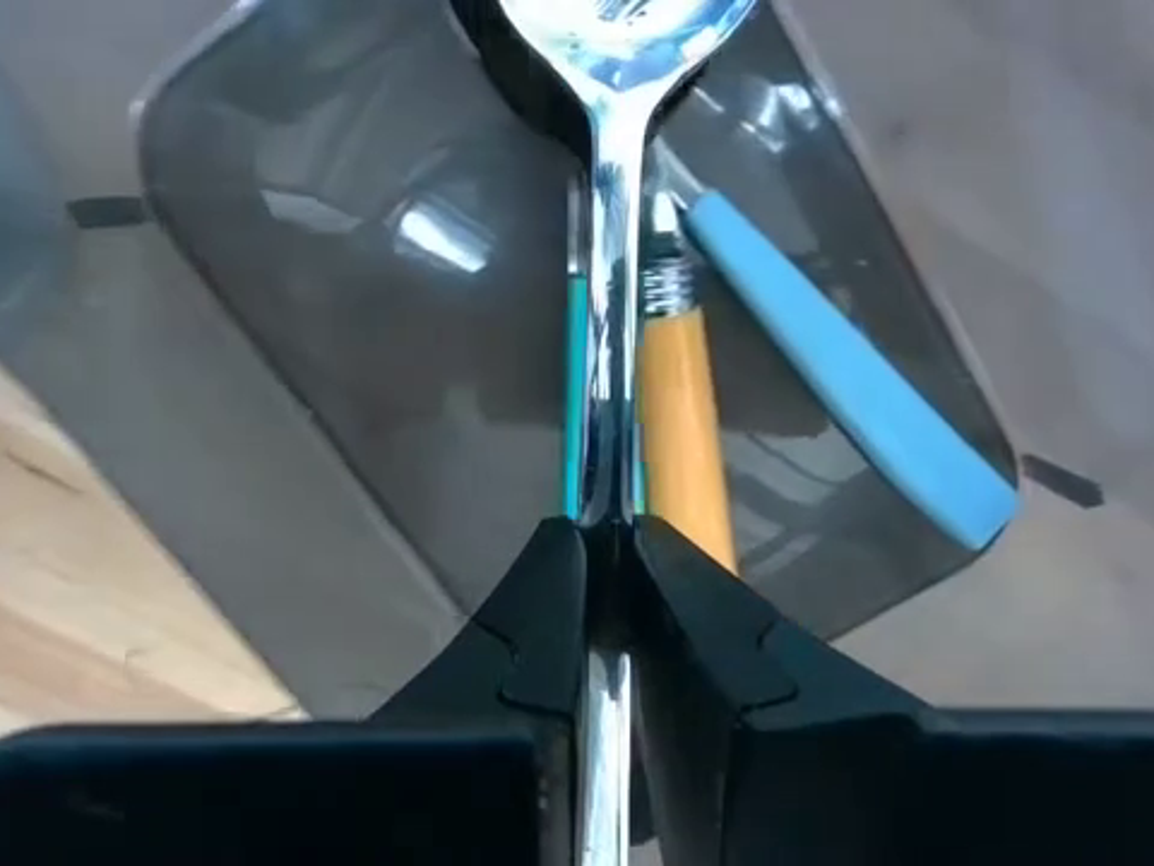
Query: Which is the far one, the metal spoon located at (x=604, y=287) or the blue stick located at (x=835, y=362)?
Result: The blue stick.
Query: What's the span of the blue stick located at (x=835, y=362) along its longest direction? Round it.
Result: 9 cm.
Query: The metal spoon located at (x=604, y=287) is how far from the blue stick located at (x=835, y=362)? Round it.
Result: 7 cm.
